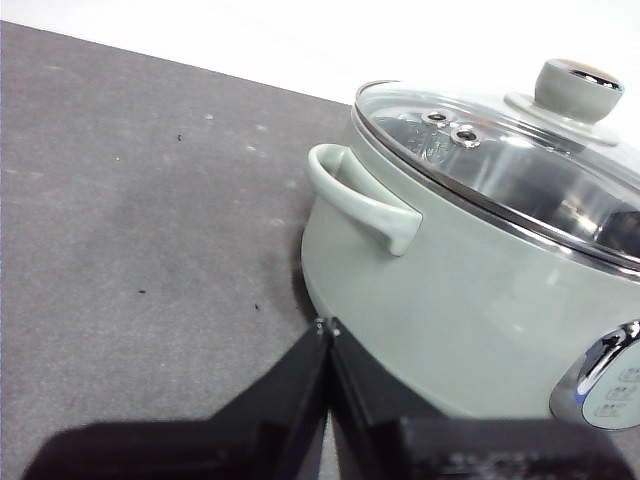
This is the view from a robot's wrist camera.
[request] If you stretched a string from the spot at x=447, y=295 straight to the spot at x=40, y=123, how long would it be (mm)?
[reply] roughly 416 mm
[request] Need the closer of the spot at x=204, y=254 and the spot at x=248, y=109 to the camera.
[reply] the spot at x=204, y=254
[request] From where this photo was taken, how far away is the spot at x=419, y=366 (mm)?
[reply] roughly 238 mm
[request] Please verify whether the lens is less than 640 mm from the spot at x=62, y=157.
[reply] yes
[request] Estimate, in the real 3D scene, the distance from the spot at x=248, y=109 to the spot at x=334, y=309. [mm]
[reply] roughly 423 mm
